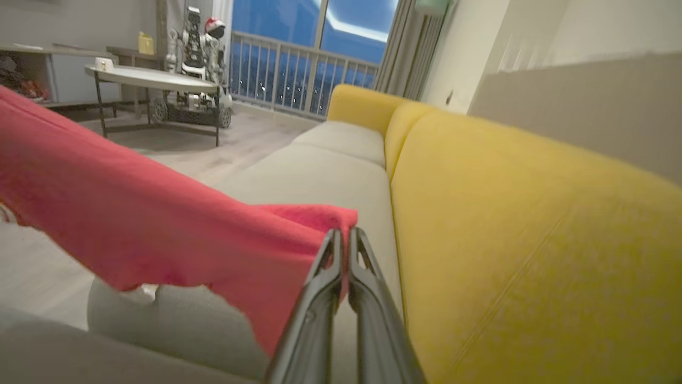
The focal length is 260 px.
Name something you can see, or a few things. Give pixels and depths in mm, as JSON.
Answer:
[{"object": "grey seat", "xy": [330, 160], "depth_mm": 1136}]

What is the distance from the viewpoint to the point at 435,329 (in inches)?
16.86

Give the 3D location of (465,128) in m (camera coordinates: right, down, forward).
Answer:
(0.304, -0.209, 0.644)

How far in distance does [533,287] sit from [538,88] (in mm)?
870

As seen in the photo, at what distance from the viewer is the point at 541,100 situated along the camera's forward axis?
2.692 ft

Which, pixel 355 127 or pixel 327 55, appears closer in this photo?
pixel 355 127

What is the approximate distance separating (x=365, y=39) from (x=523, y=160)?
3.48 metres

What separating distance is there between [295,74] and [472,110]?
275.0 cm

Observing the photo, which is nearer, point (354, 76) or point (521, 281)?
point (521, 281)

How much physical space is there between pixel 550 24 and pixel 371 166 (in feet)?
3.69

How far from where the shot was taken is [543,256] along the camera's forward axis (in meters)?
0.29

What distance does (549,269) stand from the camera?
28.4 centimetres

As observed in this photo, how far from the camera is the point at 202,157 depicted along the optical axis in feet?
6.05

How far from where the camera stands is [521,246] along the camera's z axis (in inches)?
12.13

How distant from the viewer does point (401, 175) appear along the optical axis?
114.4 centimetres

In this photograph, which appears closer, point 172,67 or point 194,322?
point 194,322

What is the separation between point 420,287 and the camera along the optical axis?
0.53 meters

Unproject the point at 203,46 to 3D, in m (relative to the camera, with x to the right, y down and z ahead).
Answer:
(-1.236, -1.500, 2.311)
